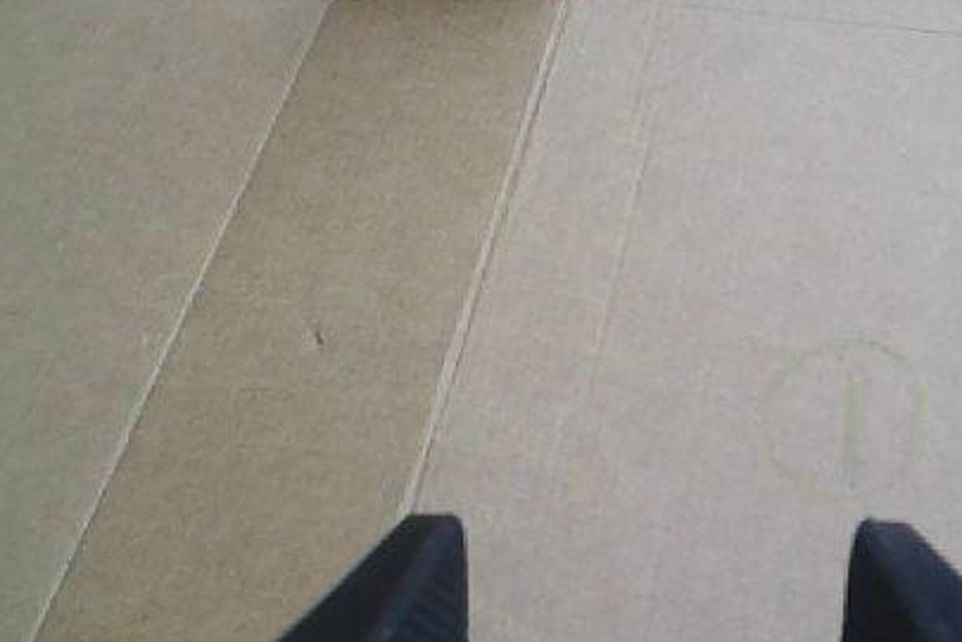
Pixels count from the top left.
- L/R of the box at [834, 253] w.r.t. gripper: Right
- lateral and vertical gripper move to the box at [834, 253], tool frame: Right 6.2cm, then down 5.2cm
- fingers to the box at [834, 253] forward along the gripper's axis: 26.5cm
